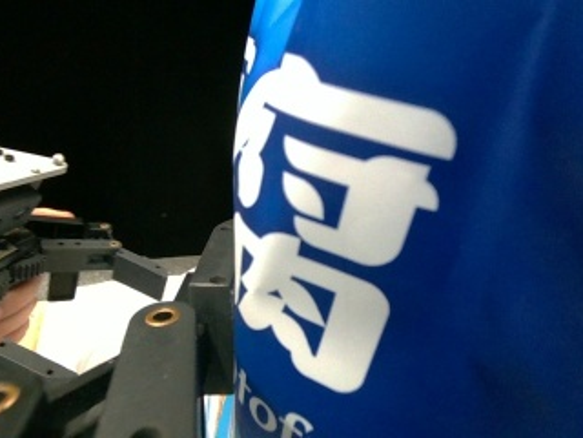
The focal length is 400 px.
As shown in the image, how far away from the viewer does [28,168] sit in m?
0.21

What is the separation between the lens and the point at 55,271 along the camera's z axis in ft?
0.80

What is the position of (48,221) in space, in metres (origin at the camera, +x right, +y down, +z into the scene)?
(-0.155, 0.002, 0.249)

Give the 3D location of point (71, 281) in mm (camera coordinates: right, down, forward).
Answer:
(-143, 41, 256)

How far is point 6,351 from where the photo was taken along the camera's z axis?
0.18 meters

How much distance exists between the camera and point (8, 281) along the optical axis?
0.21m

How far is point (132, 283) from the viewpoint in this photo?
0.27m

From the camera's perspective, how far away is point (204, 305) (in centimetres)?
8.2

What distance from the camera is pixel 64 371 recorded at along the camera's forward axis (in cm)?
18.2

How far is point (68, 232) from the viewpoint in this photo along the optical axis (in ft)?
0.85

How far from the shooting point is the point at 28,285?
230 millimetres
